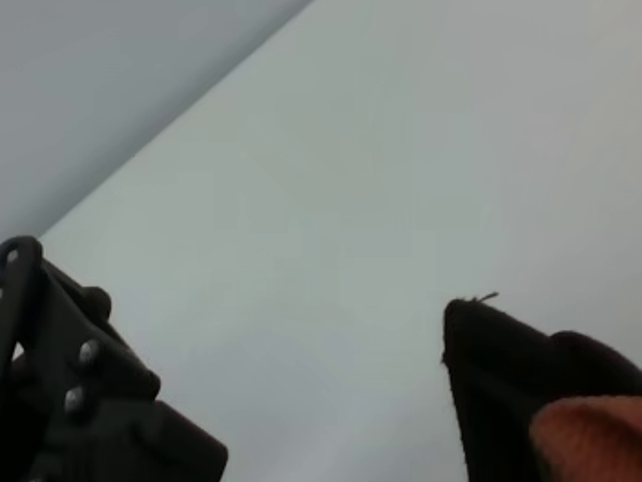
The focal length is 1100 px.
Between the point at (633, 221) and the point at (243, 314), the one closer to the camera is the point at (633, 221).
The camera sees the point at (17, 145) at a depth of 68.0 centimetres.
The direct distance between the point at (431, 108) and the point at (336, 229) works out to 8.7 centimetres.
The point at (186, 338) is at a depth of 56.4 centimetres.
